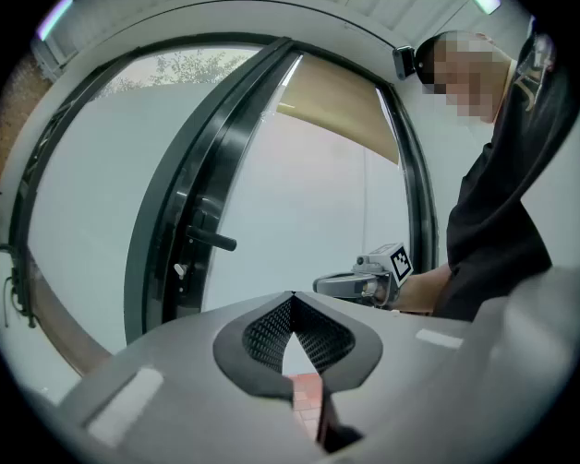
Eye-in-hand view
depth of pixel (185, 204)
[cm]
26 cm
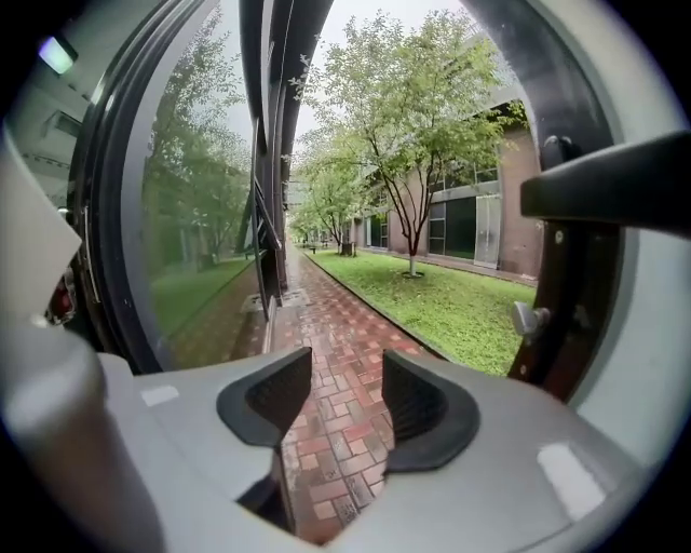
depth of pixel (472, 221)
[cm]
472 cm
